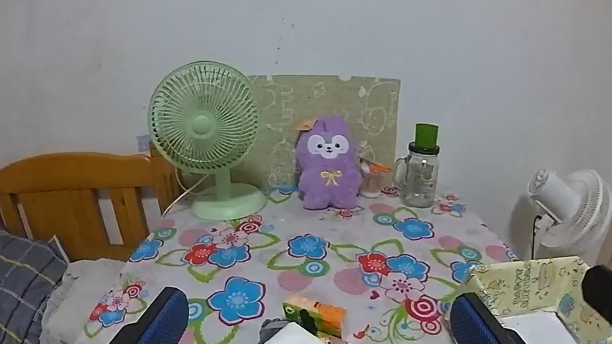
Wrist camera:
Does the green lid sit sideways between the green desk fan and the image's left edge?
no
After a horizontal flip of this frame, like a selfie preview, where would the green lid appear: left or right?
left
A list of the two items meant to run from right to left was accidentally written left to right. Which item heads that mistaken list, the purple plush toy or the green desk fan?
the green desk fan
